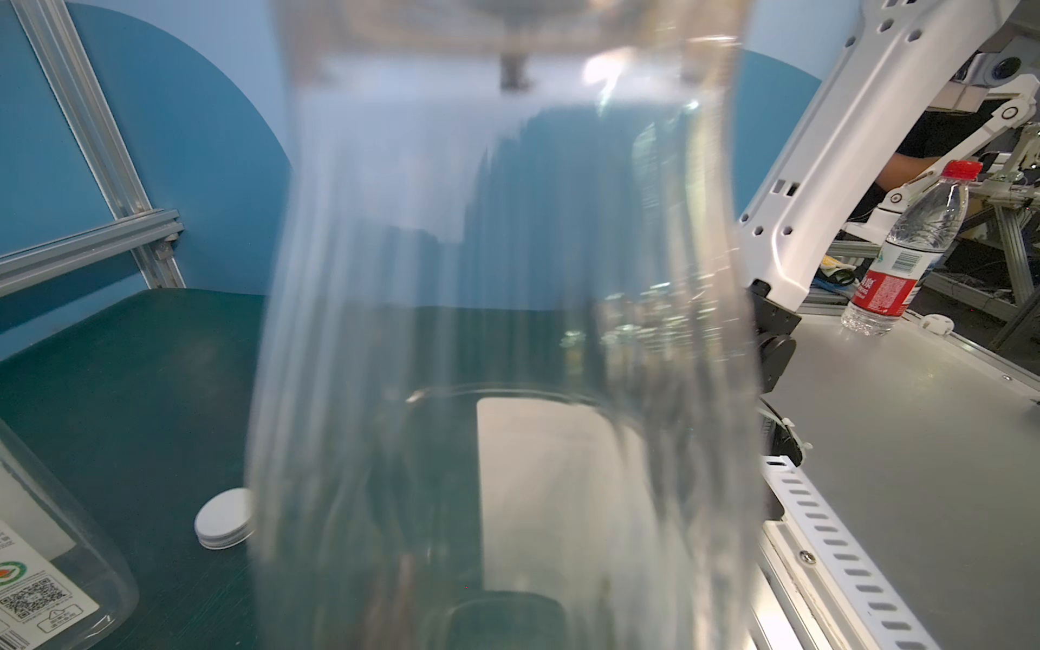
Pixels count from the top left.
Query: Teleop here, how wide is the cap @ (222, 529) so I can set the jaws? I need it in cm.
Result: 3.6 cm
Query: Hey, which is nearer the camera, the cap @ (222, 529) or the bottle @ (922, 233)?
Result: the cap
